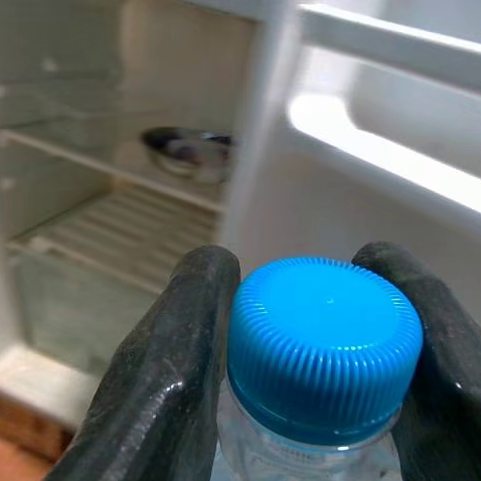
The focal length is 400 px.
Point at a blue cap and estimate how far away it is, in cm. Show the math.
Position in the image: (324, 344)
Opposite edges: (230, 328), (412, 374)
Apparent size = √((412 - 230)² + (374 - 328)²) = 188 px
True size ≈ 3.0 cm
Distance from the camera = focal length · true size / apparent size = 400 · 3.0 / 188 = 6.4 cm
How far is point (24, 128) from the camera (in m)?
0.581
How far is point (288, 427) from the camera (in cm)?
6.4
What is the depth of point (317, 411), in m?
0.060
